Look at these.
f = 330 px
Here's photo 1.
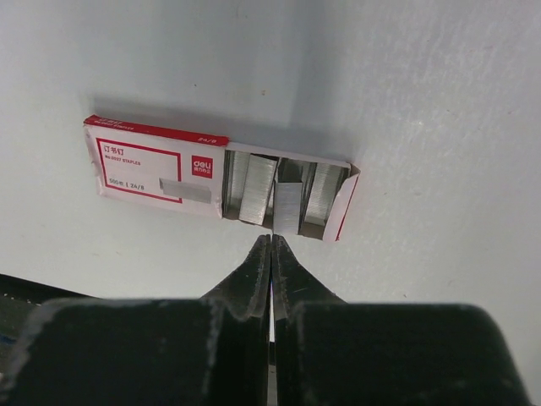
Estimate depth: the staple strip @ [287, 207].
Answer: Roughly 15.8 cm.
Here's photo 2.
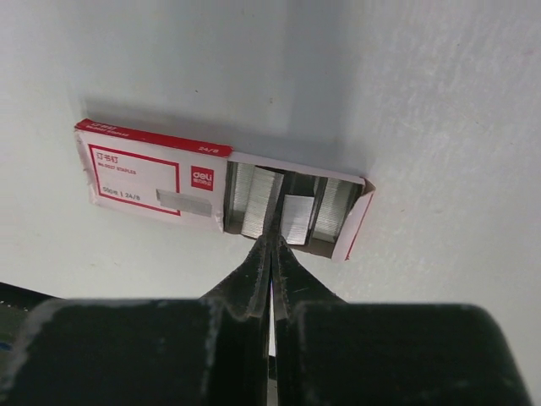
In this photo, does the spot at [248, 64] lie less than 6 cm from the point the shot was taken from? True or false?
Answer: false
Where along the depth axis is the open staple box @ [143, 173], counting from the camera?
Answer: Around 14.3 cm.
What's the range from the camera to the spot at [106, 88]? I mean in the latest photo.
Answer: That's 13.7 cm.
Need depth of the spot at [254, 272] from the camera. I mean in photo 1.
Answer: I'd say 9.8 cm.
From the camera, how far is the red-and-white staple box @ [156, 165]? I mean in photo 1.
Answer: Roughly 15.5 cm from the viewpoint.
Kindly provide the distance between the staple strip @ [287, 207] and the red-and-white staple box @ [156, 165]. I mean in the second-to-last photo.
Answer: They're about 6.4 cm apart.
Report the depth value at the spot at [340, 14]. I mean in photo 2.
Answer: It's roughly 10.7 cm from the lens.
